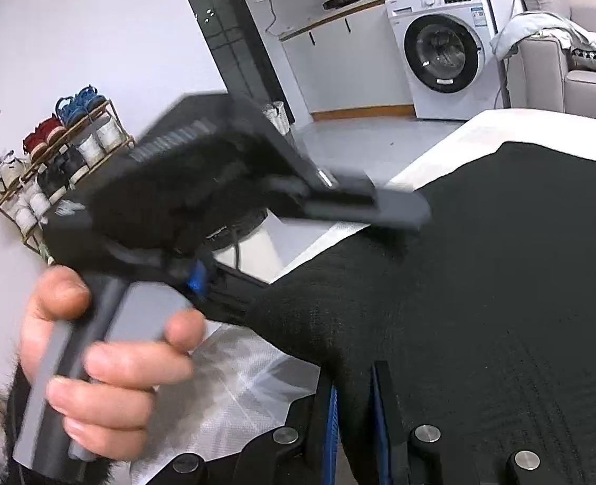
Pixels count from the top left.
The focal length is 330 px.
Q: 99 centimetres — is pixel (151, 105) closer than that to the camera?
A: Nope
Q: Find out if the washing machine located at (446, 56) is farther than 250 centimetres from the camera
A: Nope
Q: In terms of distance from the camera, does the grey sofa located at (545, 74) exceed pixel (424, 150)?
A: Nope
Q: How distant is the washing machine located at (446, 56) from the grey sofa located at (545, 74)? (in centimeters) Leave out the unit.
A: 78.9
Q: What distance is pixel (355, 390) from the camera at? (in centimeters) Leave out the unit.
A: 10.3
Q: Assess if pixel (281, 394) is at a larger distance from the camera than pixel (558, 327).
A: Yep
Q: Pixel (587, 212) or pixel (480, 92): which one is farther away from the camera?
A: pixel (480, 92)
